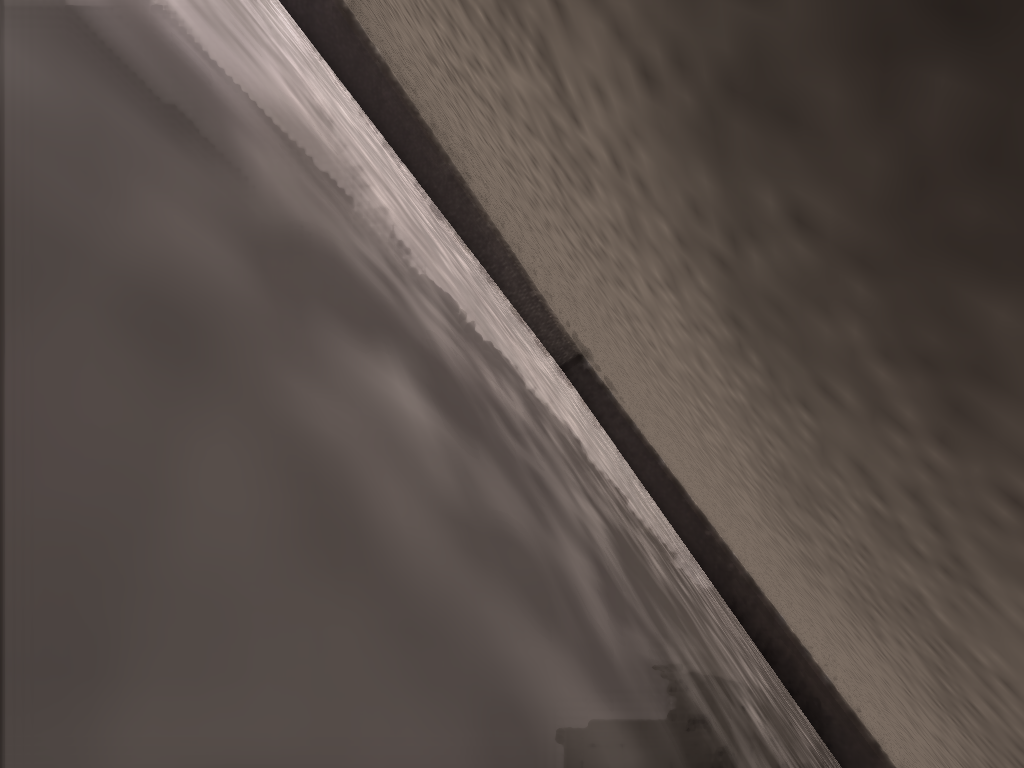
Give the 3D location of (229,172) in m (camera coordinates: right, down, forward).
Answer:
(-0.086, -0.065, 0.163)

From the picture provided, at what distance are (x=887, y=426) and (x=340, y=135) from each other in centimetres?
51.2

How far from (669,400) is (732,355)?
379 mm

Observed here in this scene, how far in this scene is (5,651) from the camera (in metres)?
0.043

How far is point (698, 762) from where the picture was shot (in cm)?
20.4

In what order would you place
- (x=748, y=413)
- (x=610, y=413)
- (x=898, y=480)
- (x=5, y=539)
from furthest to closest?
1. (x=610, y=413)
2. (x=748, y=413)
3. (x=898, y=480)
4. (x=5, y=539)

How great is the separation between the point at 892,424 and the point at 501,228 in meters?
1.522

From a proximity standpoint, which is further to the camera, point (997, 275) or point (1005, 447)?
point (1005, 447)

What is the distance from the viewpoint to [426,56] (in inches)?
23.20

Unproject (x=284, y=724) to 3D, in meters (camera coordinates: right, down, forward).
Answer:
(-0.026, 0.038, 0.060)

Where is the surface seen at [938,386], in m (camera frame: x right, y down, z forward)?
(0.106, 0.001, 0.133)

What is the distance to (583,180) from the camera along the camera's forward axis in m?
0.319

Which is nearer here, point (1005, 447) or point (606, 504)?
point (1005, 447)

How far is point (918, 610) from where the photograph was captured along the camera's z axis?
277mm

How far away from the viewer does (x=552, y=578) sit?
18.9 cm

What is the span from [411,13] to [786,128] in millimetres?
489

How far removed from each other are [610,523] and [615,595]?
0.168m

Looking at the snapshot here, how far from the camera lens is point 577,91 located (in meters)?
0.228

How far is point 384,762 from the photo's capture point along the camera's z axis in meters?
0.069

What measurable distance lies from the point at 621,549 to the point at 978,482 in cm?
26.8

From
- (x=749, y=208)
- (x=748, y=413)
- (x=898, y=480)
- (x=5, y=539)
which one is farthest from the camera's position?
(x=748, y=413)

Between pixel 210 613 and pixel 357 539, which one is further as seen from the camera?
pixel 357 539

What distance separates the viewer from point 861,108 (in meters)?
0.098
